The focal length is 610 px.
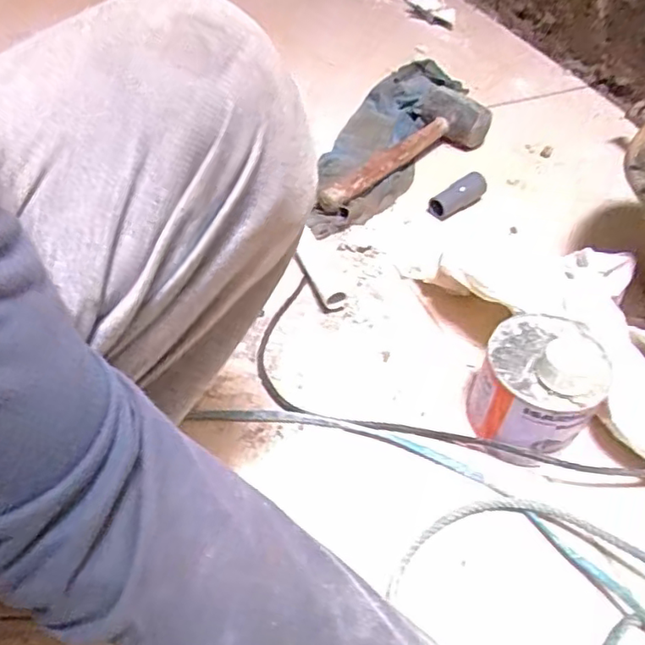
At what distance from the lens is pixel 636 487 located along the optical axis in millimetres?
532

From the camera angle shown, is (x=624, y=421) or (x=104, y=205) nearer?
(x=104, y=205)

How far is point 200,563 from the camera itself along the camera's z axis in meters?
0.247

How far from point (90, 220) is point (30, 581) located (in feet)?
0.441

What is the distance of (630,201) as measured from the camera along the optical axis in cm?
79.1

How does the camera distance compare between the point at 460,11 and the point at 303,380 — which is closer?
the point at 303,380

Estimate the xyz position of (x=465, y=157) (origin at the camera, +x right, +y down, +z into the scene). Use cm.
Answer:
(20.0, -23.2, 85.8)

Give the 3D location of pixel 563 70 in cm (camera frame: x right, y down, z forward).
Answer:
(42.5, -44.4, 108.0)

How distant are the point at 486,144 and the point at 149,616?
0.788 m

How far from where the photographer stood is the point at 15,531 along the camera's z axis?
213mm

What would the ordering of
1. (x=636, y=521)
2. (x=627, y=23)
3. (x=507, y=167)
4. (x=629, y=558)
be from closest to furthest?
(x=629, y=558) < (x=636, y=521) < (x=507, y=167) < (x=627, y=23)

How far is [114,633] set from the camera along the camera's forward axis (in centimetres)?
24.1

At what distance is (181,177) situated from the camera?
0.228 m

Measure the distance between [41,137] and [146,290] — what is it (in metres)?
0.068

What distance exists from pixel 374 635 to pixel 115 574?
0.120 meters

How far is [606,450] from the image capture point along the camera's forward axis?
54.2cm

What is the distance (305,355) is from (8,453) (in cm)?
42.2

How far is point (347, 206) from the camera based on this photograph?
73.5 centimetres

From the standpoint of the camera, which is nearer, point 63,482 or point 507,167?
point 63,482

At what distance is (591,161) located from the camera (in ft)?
2.820

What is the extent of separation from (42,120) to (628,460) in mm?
518

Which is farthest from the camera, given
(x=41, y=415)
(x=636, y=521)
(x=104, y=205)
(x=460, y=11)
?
(x=460, y=11)

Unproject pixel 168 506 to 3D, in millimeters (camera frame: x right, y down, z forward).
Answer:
(-61, 73, 242)
